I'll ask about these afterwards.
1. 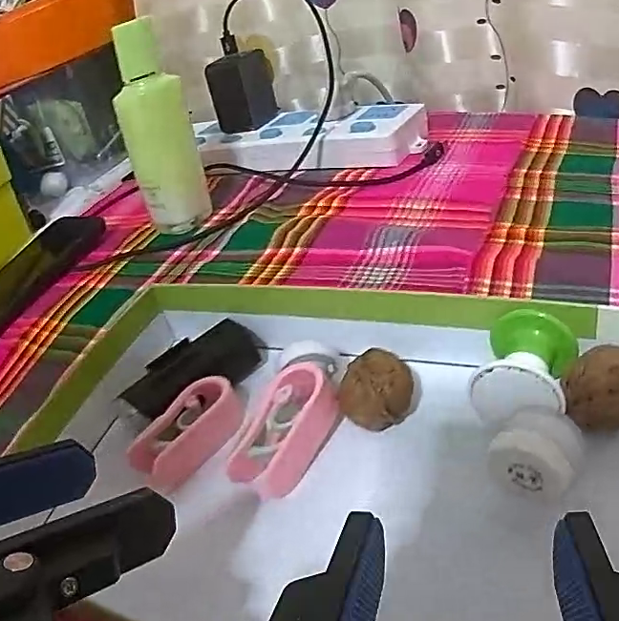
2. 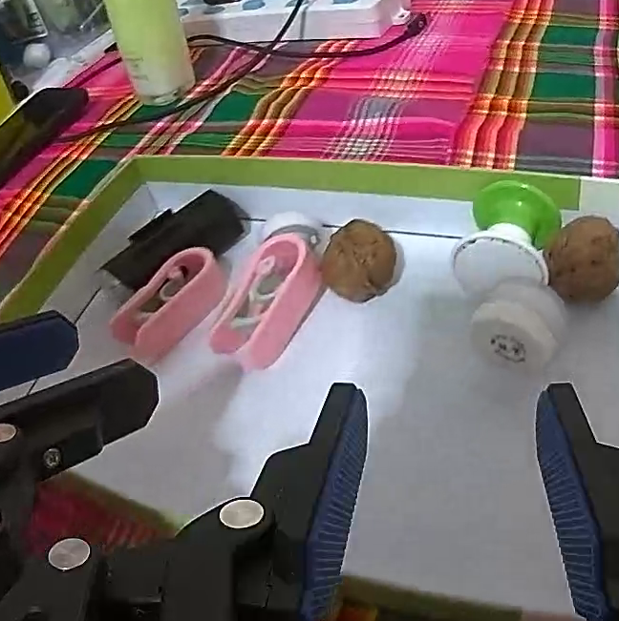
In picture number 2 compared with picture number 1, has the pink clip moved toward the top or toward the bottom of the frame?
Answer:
Toward the top
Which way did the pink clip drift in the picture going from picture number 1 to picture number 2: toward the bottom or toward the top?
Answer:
Toward the top
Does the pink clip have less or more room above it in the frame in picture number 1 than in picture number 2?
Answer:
More
